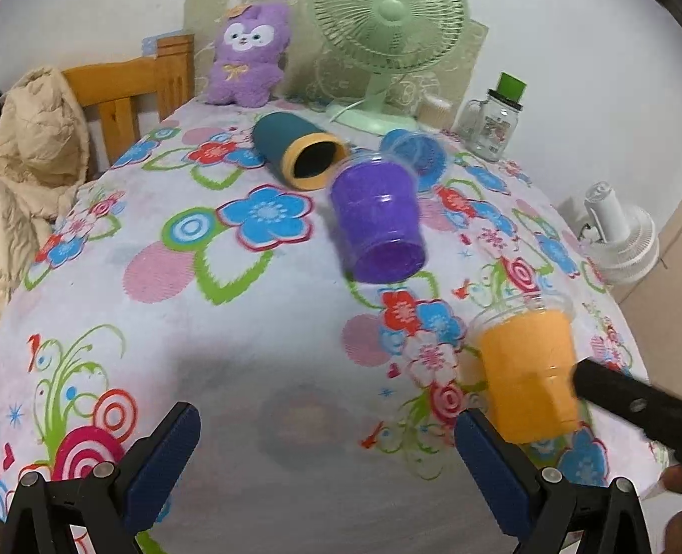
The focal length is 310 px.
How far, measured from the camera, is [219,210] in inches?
9.96

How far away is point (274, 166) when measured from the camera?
29.4 centimetres

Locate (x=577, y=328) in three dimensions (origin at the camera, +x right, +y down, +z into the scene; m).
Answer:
(0.255, 0.045, 0.254)

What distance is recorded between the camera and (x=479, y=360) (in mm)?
199

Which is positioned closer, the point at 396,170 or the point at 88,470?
the point at 88,470

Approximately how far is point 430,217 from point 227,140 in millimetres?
274

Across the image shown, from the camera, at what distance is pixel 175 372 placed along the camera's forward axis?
0.150 m

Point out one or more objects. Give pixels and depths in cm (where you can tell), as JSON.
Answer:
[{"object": "fan", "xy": [389, 19]}, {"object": "purple cup", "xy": [379, 218], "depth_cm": 19.8}, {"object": "table", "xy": [231, 328], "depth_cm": 17.8}]

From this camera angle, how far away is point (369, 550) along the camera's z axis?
0.105m

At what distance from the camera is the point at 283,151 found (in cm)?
26.9

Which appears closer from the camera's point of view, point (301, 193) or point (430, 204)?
point (301, 193)

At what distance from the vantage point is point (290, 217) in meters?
0.263

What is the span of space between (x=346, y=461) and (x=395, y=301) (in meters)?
0.119

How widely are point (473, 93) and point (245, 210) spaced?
0.602 m

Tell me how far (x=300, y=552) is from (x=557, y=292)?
0.345 m

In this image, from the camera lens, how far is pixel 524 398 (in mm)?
138

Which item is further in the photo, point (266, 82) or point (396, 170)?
point (266, 82)

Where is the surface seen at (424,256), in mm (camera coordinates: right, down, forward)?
(57, -15, 206)
